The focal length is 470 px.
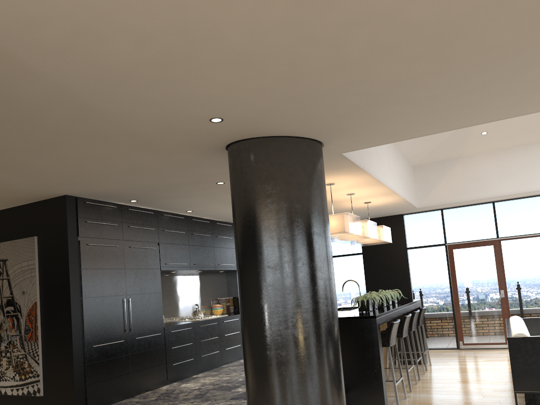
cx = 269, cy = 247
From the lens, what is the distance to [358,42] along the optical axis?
2.51 metres

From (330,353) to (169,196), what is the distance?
3.15 m

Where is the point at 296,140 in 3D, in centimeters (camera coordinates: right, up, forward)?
(23, 92, 401)

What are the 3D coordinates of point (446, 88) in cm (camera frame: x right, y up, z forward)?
(123, 110, 323)

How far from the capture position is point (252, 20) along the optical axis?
2.23 m

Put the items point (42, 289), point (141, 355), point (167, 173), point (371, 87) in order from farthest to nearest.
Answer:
point (141, 355) → point (42, 289) → point (167, 173) → point (371, 87)

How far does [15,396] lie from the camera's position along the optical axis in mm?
5647

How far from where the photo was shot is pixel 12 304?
5681mm

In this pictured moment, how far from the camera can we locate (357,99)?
330 centimetres

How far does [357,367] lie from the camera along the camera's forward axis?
5.15 metres

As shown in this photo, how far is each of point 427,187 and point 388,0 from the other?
23.1ft

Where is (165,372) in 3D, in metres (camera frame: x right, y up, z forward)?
(-1.47, -1.76, 6.56)

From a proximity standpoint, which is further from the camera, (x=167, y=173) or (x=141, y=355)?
(x=141, y=355)

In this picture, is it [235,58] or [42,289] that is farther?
[42,289]

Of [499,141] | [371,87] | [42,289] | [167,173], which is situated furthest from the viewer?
[499,141]

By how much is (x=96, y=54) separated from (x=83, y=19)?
31 centimetres

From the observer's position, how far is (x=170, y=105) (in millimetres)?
3126

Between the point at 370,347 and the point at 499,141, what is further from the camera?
the point at 499,141

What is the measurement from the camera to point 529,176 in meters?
8.00

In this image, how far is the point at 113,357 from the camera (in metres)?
5.73

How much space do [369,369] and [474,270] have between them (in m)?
4.74

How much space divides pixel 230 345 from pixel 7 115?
5.79m

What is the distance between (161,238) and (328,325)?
3.62 meters
